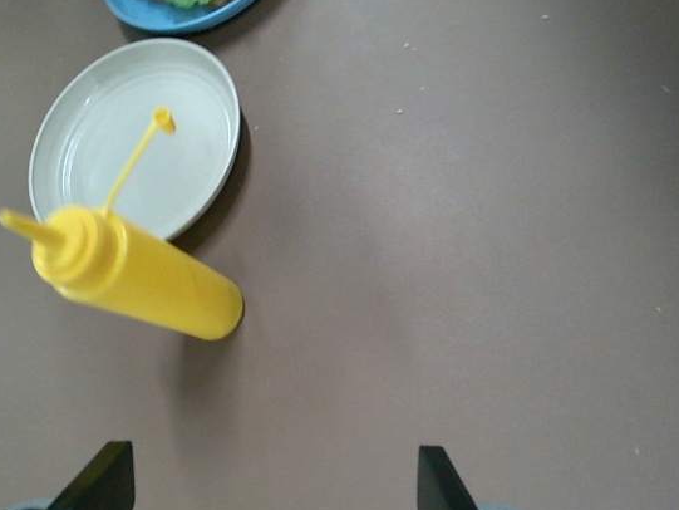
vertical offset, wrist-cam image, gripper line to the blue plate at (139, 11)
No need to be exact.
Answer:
Up 27cm
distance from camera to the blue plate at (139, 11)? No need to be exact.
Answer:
44cm
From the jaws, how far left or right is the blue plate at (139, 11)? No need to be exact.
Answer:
Left 14cm
